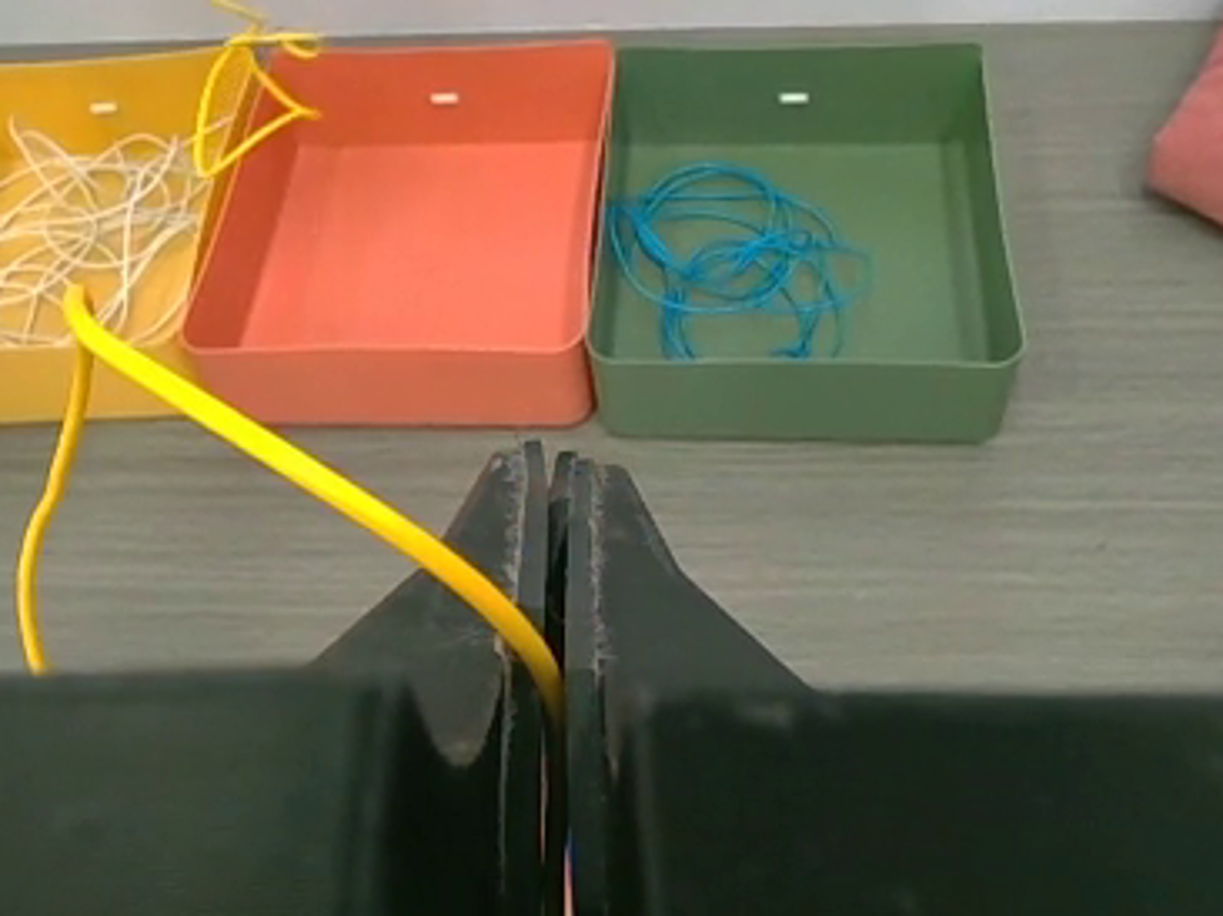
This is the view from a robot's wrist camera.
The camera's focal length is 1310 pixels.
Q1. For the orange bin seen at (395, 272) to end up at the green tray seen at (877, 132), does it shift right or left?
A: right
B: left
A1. A

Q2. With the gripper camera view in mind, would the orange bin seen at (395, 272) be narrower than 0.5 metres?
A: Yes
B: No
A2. A

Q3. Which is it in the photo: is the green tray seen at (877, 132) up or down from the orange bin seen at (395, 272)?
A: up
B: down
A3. A

